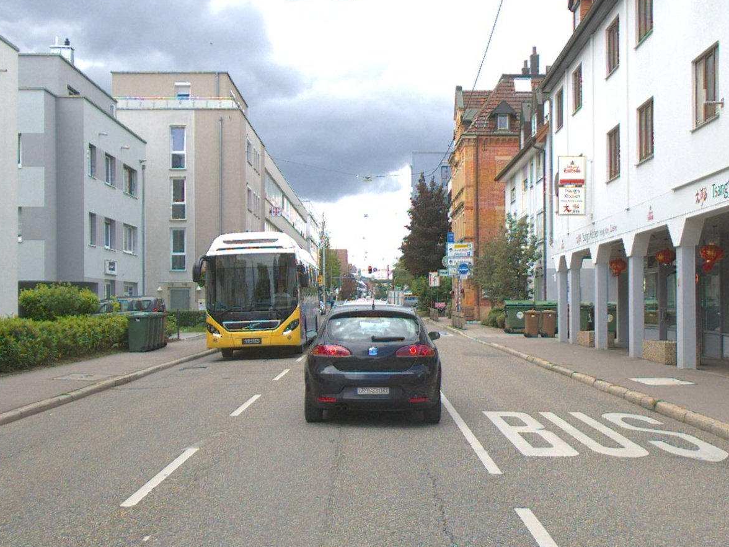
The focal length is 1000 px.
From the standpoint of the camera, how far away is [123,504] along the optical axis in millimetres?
7867

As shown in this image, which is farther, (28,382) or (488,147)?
(488,147)

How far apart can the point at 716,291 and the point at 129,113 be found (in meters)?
39.5

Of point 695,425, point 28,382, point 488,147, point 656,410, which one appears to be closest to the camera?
point 695,425

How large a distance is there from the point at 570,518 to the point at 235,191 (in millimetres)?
51332

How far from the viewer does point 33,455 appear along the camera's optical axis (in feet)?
35.0

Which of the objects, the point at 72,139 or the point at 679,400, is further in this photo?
the point at 72,139

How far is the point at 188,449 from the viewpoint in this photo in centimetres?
1058

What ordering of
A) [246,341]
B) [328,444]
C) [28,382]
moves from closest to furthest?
[328,444] < [28,382] < [246,341]

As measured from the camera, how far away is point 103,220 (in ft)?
145

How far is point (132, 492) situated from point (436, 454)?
3.17m

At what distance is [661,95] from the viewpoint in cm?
2239

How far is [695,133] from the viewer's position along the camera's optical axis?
64.6 feet

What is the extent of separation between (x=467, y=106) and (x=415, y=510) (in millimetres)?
64457

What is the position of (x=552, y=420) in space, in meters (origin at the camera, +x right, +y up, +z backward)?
(2.46, -1.84, -12.98)

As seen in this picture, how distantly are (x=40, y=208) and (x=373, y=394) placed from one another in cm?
3137

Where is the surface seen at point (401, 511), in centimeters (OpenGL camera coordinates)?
(27, -166, -731)

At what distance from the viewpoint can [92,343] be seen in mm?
25755

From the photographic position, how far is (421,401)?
11.8m

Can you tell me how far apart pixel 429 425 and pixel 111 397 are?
6.96 m

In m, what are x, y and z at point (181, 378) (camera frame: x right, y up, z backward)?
(-3.93, -2.14, -21.55)

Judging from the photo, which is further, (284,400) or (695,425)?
(284,400)

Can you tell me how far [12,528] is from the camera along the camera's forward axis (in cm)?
712
